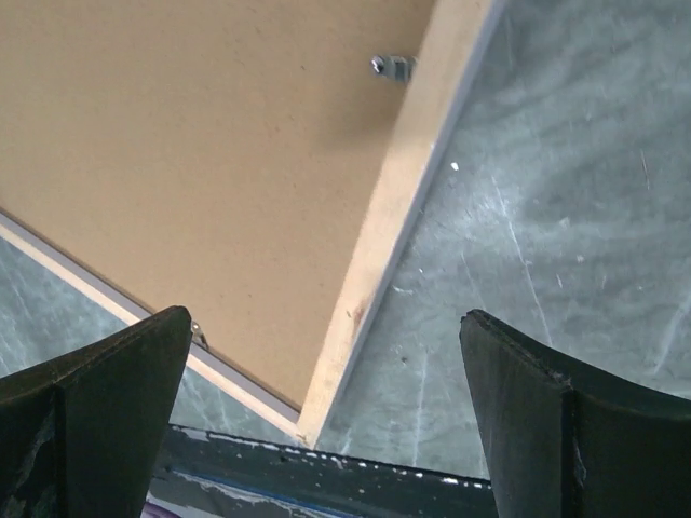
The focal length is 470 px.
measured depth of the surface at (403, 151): 16.9 centimeters
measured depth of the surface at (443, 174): 17.9 centimeters
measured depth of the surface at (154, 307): 32.7 centimeters
